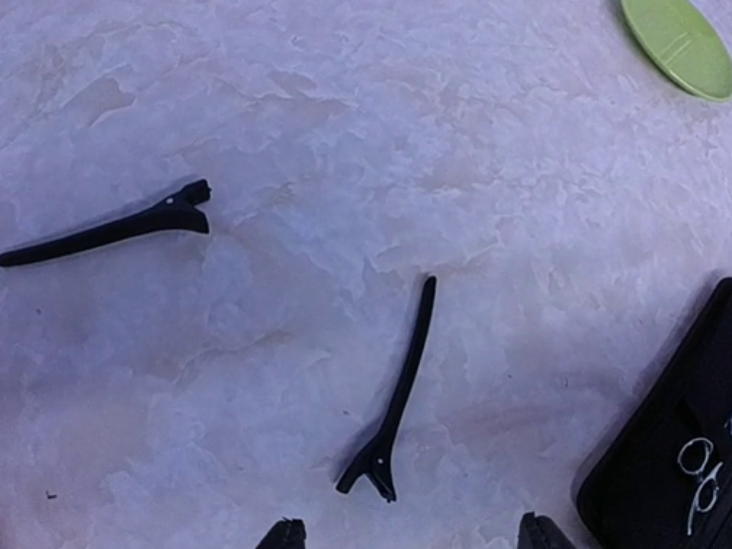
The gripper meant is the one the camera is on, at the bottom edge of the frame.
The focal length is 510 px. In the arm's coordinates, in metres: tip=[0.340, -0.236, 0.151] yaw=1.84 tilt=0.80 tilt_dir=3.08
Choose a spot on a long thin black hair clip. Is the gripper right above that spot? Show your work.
Long thin black hair clip: at (175, 214)
Going straight down, the gripper lands at: (316, 484)
Error right in the picture ~ -0.073 m
Error up in the picture ~ 0.121 m
Picture right, in the arm's axes = (cos(yaw), sin(yaw)) = (cos(1.84), sin(1.84)) = (-0.266, 0.964)
Picture up, in the arm's axes = (-sin(yaw), cos(yaw)) = (-0.964, -0.266)
Move = error right * picture right + error up * picture up = -0.073 * (-0.266, 0.964) + 0.121 * (-0.964, -0.266) = (-0.097, -0.103) m
Target = tip + move = (0.340, -0.236) + (-0.097, -0.103) = (0.243, -0.339) m
Length of the move = sqrt((-0.097)**2 + (-0.103)**2) = 0.141 m
Lined up (within 0.02 m)? 0.141 >= 0.02, so no
